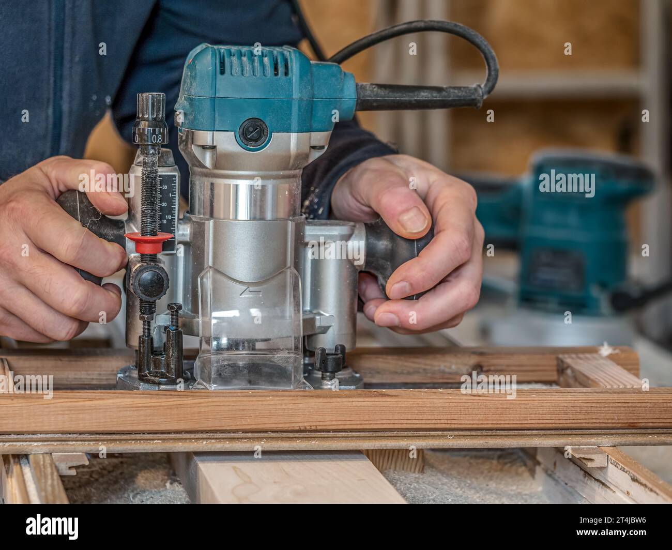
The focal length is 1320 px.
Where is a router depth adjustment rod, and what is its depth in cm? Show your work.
Position in the image: (150, 250)
Edge pixels: (148, 93), (158, 383)
Size in pixels = √((158 - 148)² + (383 - 93)²) = 290 px
Real size ≈ 18.2 cm
Depth = focal length × real size / size in pixels = 1320 × 18.2 / 290 = 82.8 cm
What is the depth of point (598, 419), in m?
0.821
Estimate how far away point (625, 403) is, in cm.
82.5
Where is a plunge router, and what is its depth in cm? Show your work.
Position in the image: (256, 219)
Edge pixels: (185, 384), (380, 31)
Size in pixels = √((380 - 185)² + (384 - 31)²) = 403 px
Real size ≈ 25.8 cm
Depth = focal length × real size / size in pixels = 1320 × 25.8 / 403 = 84.5 cm
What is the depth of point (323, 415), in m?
0.795
